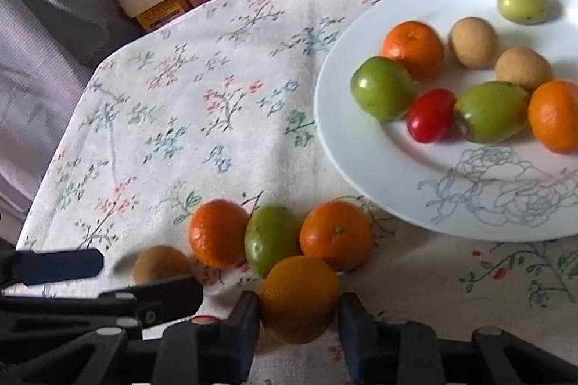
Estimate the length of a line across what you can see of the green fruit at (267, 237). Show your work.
True span ≈ 2.7 cm
Edges: (245, 253), (297, 218)
Span in the image = sqrt((297 - 245)^2 + (253 - 218)^2) = 63 px
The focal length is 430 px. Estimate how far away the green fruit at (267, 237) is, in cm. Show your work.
Distance from the camera = focal length * true span / span in the image = 430 * 2.7 / 63 = 18.4 cm
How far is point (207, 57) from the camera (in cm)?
34.2
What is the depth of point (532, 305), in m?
0.141
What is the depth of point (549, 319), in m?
0.135
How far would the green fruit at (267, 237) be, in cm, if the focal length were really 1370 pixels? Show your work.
Distance from the camera = focal length * true span / span in the image = 1370 * 2.7 / 63 = 58.7 cm
